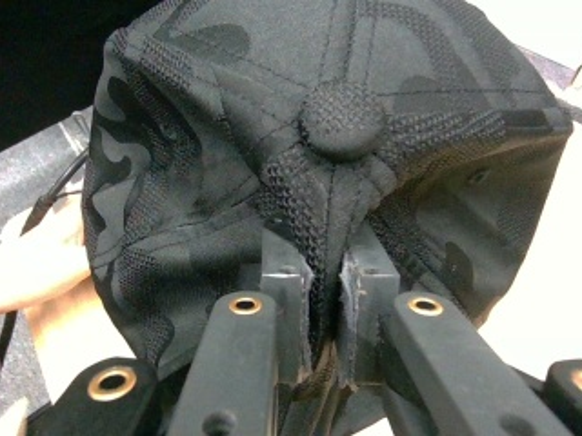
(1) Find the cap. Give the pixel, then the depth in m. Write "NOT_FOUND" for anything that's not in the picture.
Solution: 331,173, 0.087 metres
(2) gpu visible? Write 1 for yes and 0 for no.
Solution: 0
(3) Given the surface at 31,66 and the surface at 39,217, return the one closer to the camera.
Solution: surface at 39,217
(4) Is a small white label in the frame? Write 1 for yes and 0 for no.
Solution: 0
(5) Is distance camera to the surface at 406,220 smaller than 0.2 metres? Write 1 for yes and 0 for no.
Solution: 1
